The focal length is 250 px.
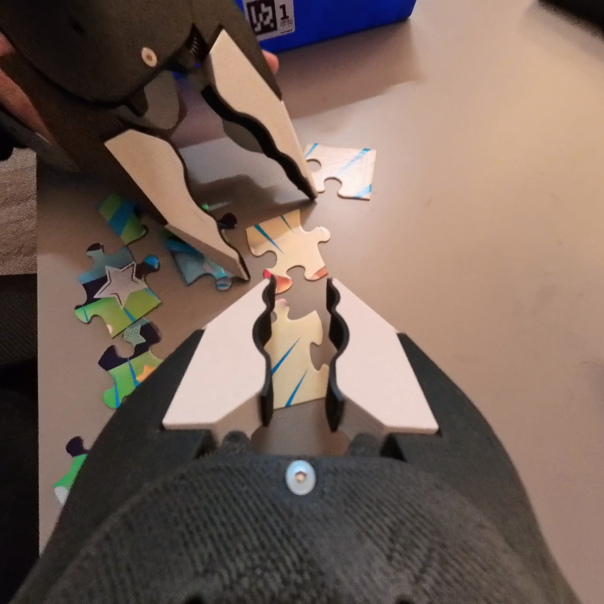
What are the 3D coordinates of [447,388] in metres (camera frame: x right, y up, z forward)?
(0.042, -0.025, 0.073)

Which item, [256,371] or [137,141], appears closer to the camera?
[256,371]

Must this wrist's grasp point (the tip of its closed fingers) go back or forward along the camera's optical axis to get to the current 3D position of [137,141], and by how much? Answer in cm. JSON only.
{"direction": "back", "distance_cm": 3.5}

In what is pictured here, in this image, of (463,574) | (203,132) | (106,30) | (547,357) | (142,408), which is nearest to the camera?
(463,574)

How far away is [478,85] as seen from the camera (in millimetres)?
218

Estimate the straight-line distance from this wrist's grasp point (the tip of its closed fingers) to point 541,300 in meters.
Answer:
0.166

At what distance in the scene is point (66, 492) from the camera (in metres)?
0.160

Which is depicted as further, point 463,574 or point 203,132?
point 203,132

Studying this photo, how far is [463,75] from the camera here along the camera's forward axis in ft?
0.726

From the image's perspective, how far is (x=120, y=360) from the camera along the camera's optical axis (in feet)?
0.583

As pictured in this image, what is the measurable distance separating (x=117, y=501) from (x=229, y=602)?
1.14 inches

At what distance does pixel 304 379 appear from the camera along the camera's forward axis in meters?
0.169

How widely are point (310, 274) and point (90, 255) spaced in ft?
0.568

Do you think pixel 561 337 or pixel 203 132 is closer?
pixel 561 337

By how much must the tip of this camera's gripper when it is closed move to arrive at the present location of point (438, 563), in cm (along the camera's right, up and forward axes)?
(2.2, -5.6, -11.3)

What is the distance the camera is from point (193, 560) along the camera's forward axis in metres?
0.040

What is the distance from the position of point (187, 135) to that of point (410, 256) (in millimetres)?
214

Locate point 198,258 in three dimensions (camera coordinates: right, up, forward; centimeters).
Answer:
(-7.9, 3.3, 19.2)

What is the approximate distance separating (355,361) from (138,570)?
64 mm

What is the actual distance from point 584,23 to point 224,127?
13.23 inches

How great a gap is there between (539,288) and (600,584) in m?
0.167

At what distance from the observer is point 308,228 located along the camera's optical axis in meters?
0.195

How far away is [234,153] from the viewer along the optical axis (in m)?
0.215

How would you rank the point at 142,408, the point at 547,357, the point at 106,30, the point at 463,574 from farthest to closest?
the point at 547,357 > the point at 106,30 > the point at 142,408 > the point at 463,574

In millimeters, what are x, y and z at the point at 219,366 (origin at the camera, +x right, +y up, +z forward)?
(-26, -20, 79)

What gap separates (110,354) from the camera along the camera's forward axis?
0.588 feet

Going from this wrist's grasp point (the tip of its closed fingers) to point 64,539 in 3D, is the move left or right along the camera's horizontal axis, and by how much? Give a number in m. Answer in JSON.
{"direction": "left", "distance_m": 0.042}
